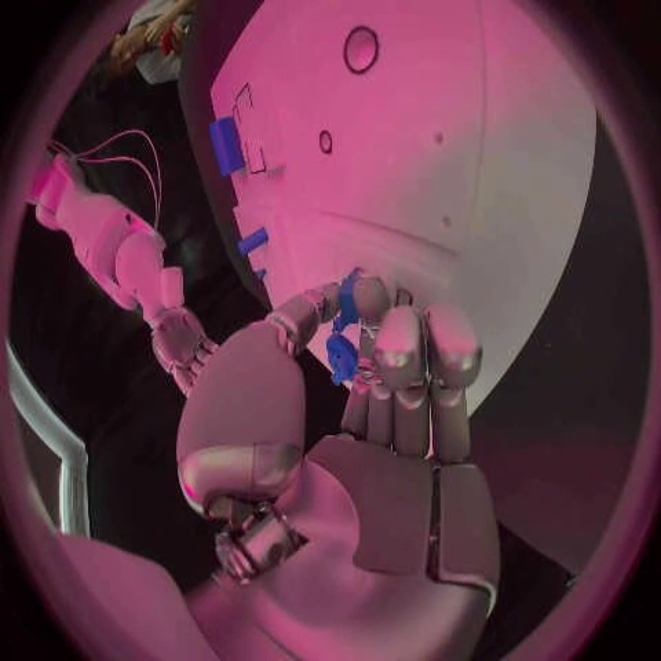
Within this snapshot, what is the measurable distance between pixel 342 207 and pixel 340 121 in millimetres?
46

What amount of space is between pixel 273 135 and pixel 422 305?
0.164 m

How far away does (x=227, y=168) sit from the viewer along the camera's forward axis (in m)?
0.173

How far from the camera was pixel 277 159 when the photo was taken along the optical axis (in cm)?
13.5

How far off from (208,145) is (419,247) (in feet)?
1.469

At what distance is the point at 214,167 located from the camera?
293mm

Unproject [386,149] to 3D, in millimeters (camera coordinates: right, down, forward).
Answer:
(26, -72, 74)

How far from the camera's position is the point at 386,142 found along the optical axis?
2.82 inches

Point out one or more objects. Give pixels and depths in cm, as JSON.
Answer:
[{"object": "board", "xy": [468, 181], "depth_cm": 5.6}]

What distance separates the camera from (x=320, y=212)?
0.140 metres

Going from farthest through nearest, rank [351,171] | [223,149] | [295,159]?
[223,149], [295,159], [351,171]

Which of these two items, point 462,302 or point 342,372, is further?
point 342,372

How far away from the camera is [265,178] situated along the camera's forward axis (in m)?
0.174

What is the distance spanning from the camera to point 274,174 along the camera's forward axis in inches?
6.21

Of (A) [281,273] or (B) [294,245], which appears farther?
(A) [281,273]

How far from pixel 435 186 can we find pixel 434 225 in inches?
0.61

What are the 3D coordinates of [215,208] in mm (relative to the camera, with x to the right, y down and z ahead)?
(-332, -273, 417)

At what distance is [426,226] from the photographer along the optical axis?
3.21 inches
